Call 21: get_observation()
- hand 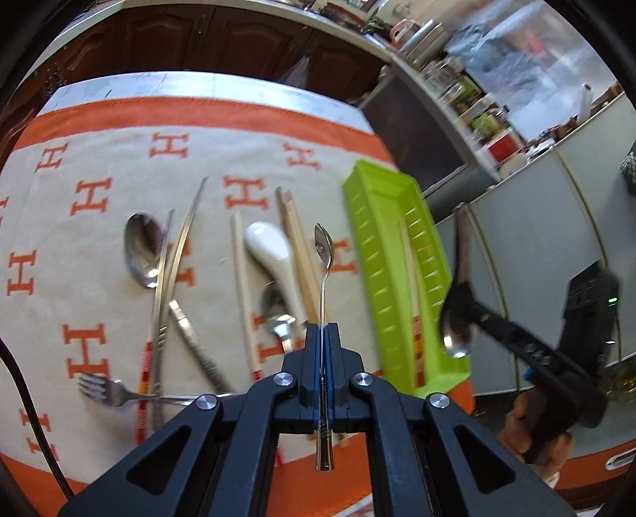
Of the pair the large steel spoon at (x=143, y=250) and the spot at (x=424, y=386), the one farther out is the spot at (x=424, y=386).
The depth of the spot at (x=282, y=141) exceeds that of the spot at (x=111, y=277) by 153 millimetres.
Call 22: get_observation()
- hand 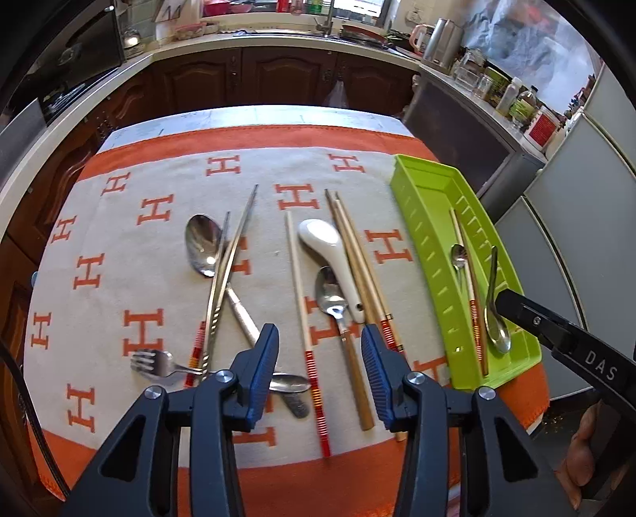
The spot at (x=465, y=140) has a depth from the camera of 642 millimetres.
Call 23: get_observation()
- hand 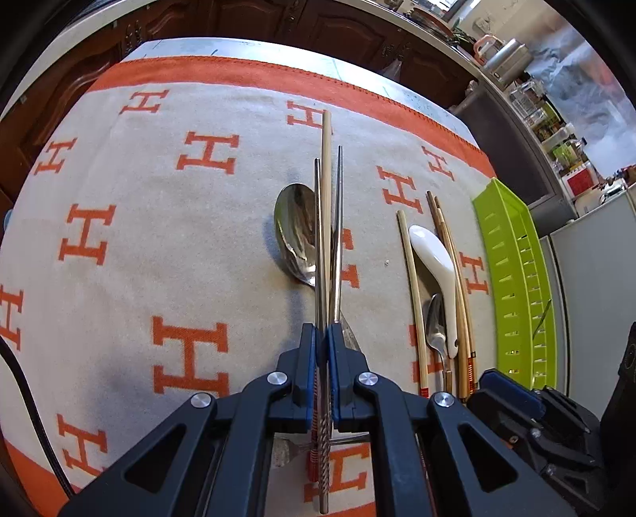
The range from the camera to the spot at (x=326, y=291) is 134 millimetres.
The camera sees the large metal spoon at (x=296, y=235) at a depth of 147 millimetres.
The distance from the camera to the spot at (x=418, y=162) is 253 millimetres.
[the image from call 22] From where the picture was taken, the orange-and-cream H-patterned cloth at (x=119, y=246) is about 214 millimetres away.
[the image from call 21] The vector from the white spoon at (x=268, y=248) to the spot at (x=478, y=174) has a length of 677 millimetres.
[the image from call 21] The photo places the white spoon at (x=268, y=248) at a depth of 220 millimetres.
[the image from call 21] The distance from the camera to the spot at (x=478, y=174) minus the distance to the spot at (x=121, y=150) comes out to 374 millimetres.
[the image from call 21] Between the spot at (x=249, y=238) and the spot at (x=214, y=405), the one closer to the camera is the spot at (x=214, y=405).
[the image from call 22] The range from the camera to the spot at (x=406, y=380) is 73 millimetres.
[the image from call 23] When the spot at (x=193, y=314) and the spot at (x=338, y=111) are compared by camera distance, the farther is the spot at (x=338, y=111).
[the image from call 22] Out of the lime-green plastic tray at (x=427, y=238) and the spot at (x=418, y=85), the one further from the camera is the spot at (x=418, y=85).
